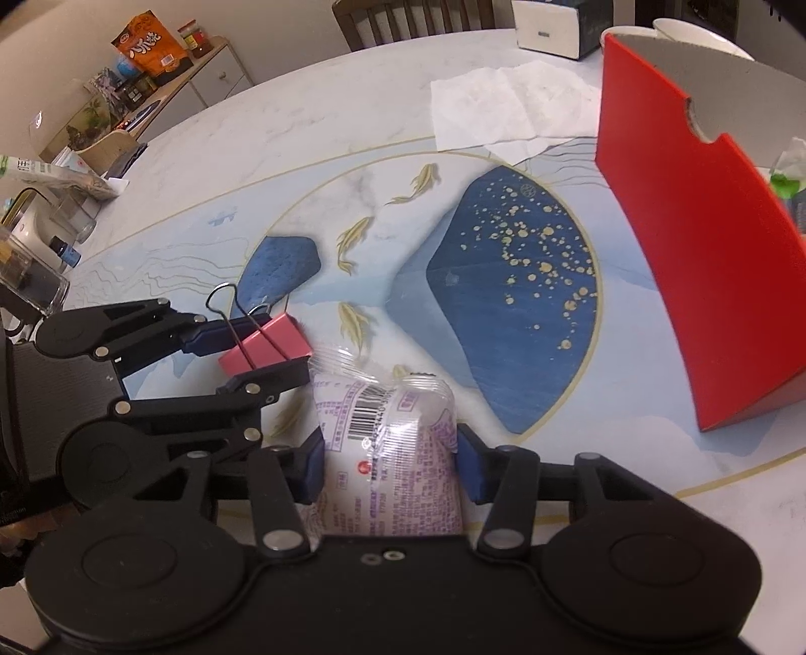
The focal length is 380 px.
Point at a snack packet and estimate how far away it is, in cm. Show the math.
Location: (390, 437)
Edges: (325, 445), (456, 438)
Size in pixels = √((456 - 325)² + (445 - 438)²) = 131 px
Actual size ≈ 4.5 cm
Distance = focal length · actual size / size in pixels = 380 · 4.5 / 131 = 13.1 cm
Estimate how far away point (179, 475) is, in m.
0.08
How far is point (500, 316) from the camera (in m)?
0.20
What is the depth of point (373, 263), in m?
0.24
